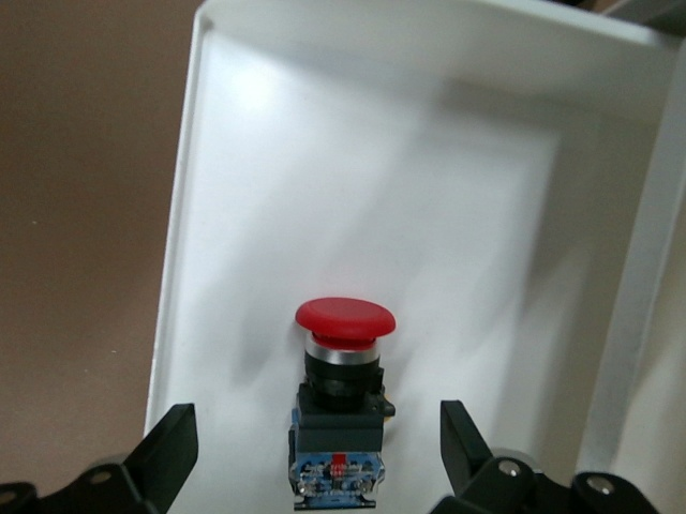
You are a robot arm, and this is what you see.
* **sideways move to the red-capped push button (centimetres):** 1.0 right
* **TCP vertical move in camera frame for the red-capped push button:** up
